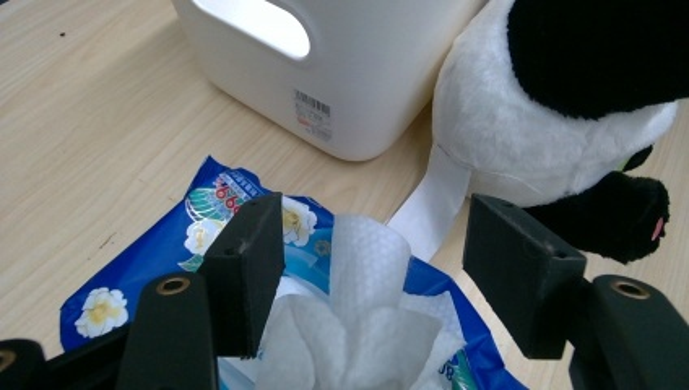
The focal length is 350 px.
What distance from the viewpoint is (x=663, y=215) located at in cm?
18.1

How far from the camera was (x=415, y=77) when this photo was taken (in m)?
0.190

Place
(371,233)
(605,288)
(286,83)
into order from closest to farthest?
(605,288) → (371,233) → (286,83)

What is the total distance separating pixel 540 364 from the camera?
0.199m

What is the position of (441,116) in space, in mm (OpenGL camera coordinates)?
(51, 42, -187)

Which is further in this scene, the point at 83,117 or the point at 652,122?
the point at 83,117

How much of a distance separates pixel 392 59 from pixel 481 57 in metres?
0.040

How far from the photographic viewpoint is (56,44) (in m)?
0.295

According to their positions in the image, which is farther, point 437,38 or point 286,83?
point 286,83

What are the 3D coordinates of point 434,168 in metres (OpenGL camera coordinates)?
(0.055, 0.016, -0.216)

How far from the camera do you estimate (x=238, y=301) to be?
0.233ft

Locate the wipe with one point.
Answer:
(358, 317)

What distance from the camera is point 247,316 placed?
72 millimetres

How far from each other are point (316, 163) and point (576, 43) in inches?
6.51

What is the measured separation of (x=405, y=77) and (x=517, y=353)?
167 millimetres

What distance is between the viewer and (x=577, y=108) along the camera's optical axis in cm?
14.8

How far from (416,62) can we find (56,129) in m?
0.261

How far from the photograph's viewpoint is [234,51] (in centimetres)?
21.3
